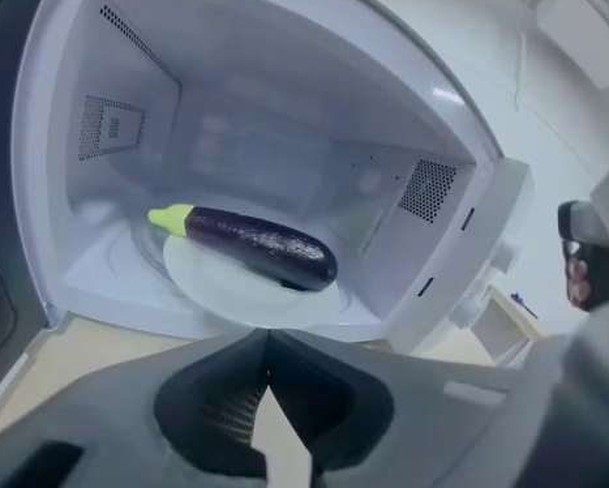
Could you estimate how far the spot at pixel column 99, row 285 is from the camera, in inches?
3.4 in

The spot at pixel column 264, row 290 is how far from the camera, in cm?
15.3 cm

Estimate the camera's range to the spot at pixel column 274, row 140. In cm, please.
31.5 cm

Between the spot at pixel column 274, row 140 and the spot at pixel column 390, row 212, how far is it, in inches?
8.9 in

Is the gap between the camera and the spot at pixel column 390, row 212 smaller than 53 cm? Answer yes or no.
yes

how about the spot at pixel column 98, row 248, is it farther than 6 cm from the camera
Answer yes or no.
yes

